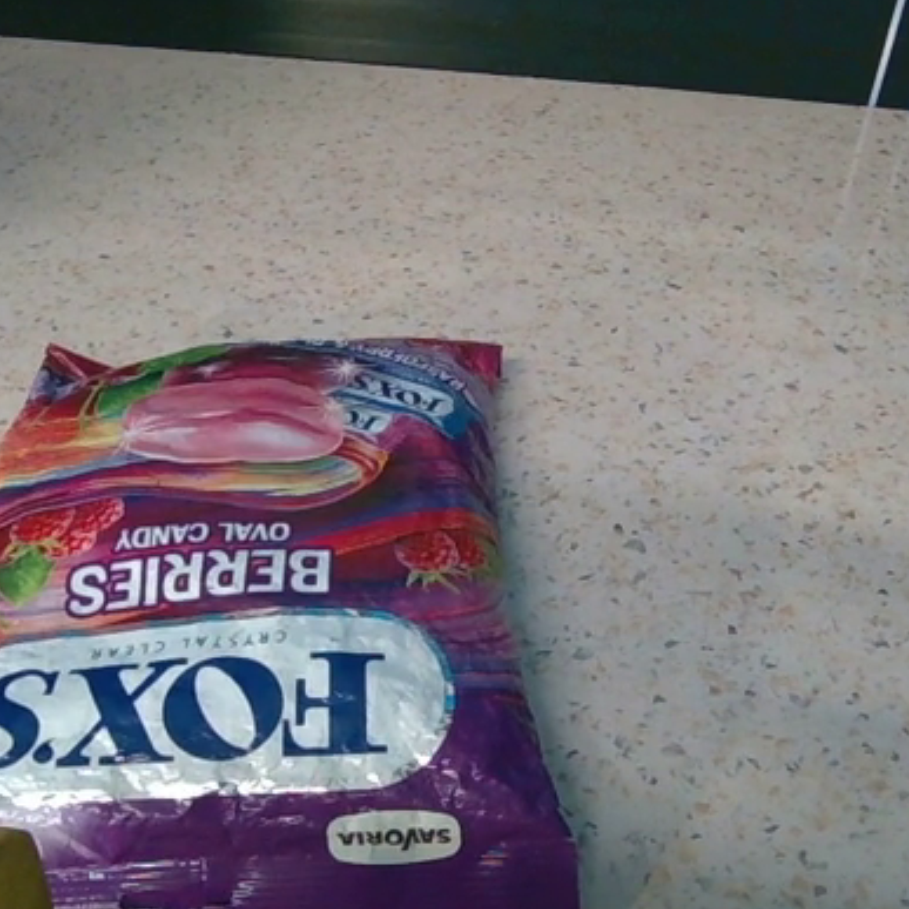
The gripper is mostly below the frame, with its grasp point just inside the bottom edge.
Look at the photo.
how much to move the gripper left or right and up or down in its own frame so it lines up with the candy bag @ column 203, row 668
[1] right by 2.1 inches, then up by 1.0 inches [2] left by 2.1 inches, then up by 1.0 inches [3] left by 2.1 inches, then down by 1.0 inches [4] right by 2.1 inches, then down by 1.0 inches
[3]
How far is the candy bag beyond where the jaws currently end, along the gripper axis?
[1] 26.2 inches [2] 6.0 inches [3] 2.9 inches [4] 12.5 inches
[3]
